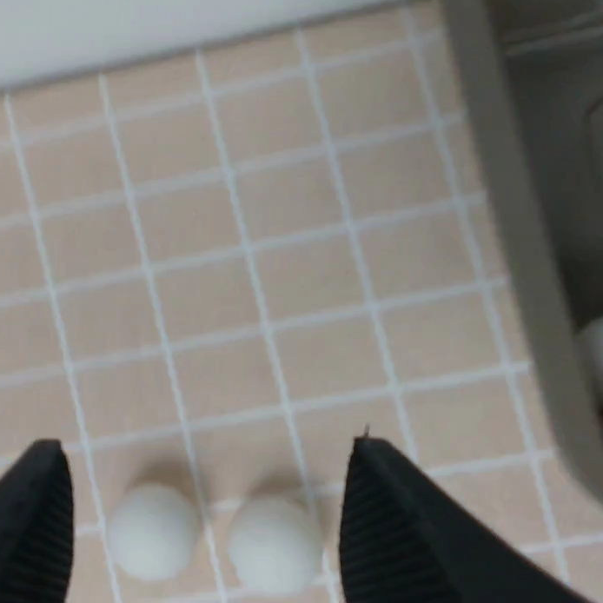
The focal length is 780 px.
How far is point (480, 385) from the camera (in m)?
0.341
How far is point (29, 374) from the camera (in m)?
0.373
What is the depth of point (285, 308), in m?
0.358
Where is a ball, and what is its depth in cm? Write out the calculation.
Location: (153, 530)
Opposite edges: (112, 512), (193, 553)
Span in the image = sqrt((193 - 112)**2 + (553 - 512)**2) = 91 px
Actual span ~ 4.0 cm
Distance = focal length * actual span / span in the image = 780 * 4.0 / 91 = 34.3 cm
